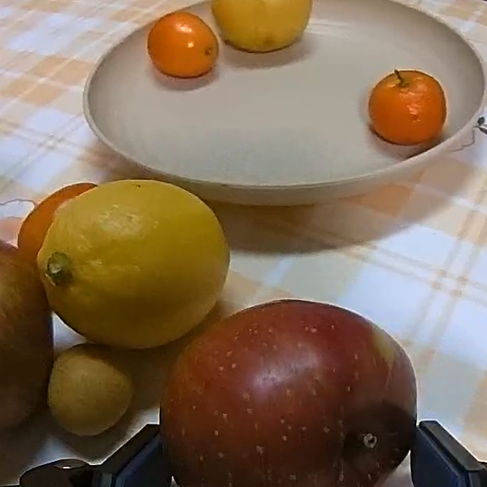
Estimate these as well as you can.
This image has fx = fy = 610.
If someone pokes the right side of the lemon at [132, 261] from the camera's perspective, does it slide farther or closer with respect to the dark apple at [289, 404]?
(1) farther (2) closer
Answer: 1
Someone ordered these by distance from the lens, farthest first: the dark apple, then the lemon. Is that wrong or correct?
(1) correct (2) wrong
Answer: 2
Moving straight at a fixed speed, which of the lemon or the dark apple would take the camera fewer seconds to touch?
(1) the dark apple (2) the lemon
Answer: 1
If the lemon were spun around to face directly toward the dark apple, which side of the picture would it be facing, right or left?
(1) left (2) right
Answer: 2
